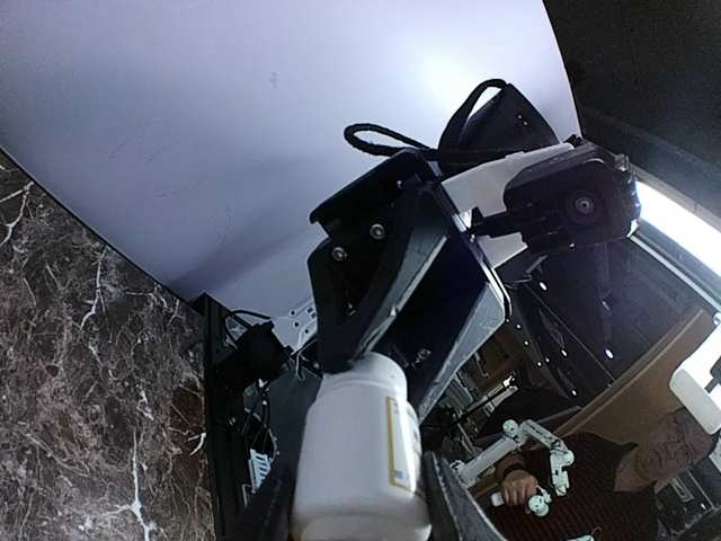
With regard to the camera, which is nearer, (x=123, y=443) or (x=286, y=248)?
(x=123, y=443)

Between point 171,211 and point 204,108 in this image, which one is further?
point 171,211

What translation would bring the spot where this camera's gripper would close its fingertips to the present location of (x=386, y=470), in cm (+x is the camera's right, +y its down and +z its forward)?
(0.6, -1.0, -1.5)

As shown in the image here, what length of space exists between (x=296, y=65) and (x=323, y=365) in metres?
0.59

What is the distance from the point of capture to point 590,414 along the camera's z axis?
6.825ft

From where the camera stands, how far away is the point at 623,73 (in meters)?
2.29

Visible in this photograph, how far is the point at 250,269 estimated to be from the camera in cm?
78.2

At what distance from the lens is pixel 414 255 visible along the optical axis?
5.48 inches

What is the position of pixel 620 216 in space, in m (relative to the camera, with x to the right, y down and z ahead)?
(0.104, -0.021, 0.123)

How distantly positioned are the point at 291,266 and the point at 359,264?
0.65 m

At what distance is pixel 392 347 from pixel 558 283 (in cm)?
547.6

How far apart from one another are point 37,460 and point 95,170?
1.632ft

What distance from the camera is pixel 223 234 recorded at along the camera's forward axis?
2.354ft

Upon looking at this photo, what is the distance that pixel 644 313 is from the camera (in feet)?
11.01

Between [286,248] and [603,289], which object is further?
[603,289]

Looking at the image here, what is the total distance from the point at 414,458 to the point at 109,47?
0.68 metres

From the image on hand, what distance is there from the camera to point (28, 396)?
11.34 inches

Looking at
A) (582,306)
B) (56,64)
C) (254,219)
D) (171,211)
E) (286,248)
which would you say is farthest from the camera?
(582,306)

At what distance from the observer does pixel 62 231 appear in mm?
480

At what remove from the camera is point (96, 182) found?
576mm

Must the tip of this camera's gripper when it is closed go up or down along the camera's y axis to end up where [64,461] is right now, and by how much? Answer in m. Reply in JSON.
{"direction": "down", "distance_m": 0.136}

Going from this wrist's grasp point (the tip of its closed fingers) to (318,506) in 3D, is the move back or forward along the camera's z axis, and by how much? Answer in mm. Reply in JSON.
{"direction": "back", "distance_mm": 22}

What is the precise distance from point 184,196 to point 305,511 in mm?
673

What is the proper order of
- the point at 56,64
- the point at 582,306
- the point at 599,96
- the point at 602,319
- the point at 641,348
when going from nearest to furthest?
the point at 56,64, the point at 599,96, the point at 641,348, the point at 602,319, the point at 582,306

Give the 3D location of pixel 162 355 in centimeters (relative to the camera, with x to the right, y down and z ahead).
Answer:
(-28.7, 12.7, 53.4)

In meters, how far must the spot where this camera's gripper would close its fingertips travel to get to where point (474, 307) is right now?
0.09

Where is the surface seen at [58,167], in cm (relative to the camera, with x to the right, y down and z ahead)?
(-51.7, -18.5, 53.1)
